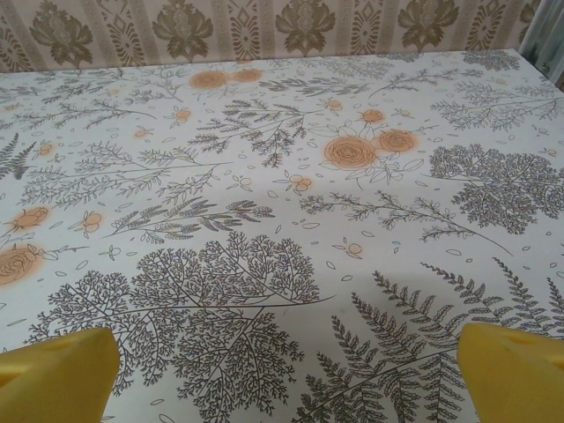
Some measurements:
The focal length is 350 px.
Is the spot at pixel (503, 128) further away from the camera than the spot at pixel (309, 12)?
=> No.
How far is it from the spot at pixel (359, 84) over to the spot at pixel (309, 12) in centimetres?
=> ~10.8 cm.
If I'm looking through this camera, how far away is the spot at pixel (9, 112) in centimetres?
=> ~32.9 cm.
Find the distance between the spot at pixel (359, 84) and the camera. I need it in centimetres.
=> ~34.1 cm.
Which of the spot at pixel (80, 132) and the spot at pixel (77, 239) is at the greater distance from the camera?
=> The spot at pixel (80, 132).
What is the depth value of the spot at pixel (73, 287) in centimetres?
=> ~19.7 cm.
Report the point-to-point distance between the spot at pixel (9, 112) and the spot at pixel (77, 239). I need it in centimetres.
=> ~20.5 cm.
